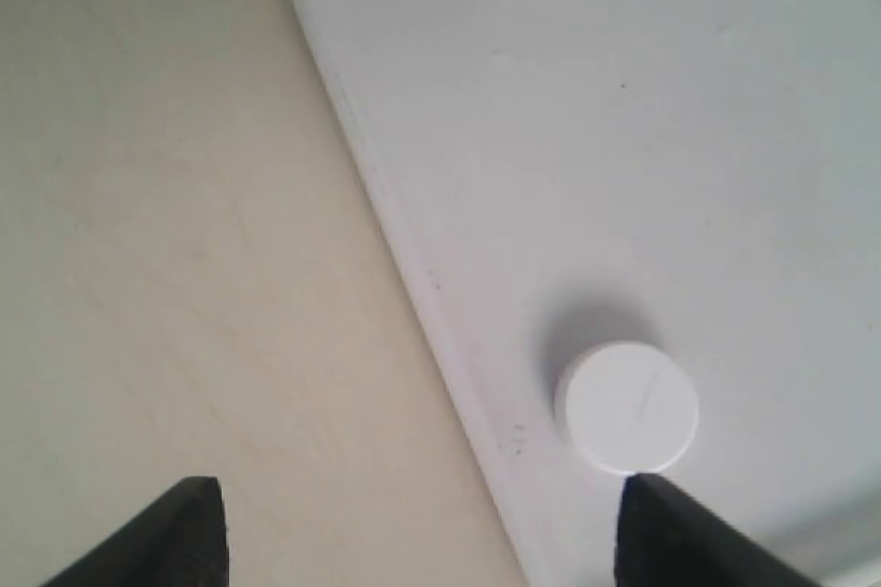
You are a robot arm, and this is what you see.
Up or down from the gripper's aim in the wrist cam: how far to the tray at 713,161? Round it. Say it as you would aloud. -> four centimetres up
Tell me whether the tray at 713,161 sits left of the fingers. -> no
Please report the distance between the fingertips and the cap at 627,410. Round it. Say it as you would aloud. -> eleven centimetres
